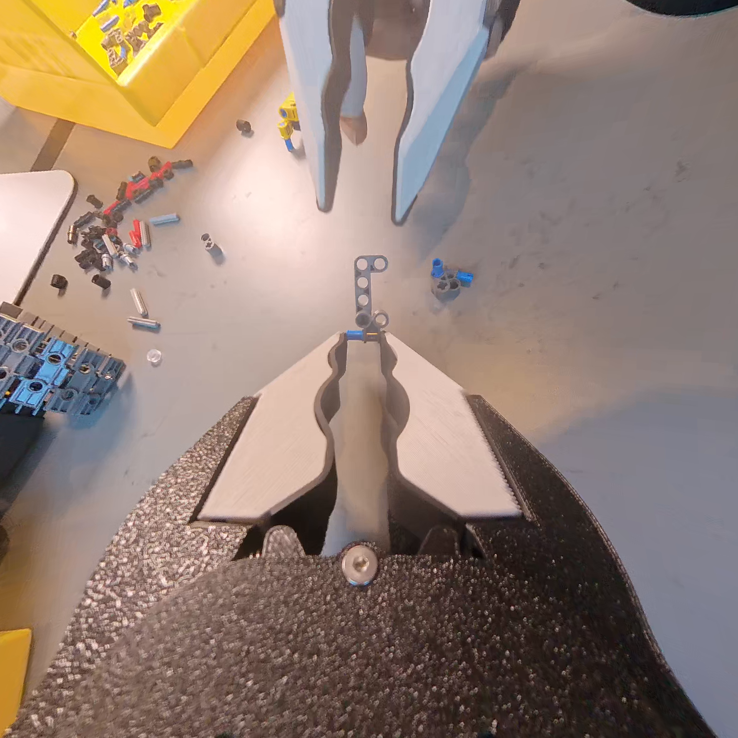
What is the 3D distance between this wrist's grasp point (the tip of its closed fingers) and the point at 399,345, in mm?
32

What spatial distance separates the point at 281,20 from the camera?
0.116m

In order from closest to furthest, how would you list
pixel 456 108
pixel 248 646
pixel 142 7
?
1. pixel 248 646
2. pixel 456 108
3. pixel 142 7

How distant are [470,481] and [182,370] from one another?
0.184 metres

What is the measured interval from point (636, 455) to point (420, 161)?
5.86 inches

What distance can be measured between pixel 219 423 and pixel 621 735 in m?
0.091

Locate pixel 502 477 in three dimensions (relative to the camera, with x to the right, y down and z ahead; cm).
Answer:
(3.1, 2.5, 7.2)

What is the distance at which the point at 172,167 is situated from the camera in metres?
0.247

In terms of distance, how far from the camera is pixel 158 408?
0.610 ft

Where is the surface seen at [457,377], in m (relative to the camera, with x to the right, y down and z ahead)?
(0.044, 0.004, 0.153)

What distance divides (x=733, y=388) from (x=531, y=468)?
0.405 feet

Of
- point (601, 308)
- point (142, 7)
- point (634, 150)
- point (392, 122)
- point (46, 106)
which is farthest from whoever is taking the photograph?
point (142, 7)

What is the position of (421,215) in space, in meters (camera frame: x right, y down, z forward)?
(0.032, -0.092, 0.186)

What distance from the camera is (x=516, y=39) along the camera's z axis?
21.0 centimetres

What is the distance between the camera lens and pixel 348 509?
14.6 centimetres

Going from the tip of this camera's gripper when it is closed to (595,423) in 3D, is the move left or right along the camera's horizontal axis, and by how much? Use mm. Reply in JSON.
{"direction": "right", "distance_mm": 98}

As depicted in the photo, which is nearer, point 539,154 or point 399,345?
point 399,345

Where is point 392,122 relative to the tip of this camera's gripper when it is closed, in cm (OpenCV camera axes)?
(1.6, -15.6, 6.0)

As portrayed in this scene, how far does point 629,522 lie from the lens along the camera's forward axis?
0.399 ft

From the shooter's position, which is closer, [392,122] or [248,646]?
[248,646]

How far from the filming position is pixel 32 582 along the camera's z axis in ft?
0.557

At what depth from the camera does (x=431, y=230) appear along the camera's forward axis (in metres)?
0.181

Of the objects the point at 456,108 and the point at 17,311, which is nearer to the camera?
the point at 456,108

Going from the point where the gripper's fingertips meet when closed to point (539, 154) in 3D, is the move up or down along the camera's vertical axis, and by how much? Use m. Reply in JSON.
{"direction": "up", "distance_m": 0.110}

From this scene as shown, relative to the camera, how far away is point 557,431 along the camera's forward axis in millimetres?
137

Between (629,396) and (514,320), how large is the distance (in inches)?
2.27

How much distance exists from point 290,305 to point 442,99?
0.397 feet
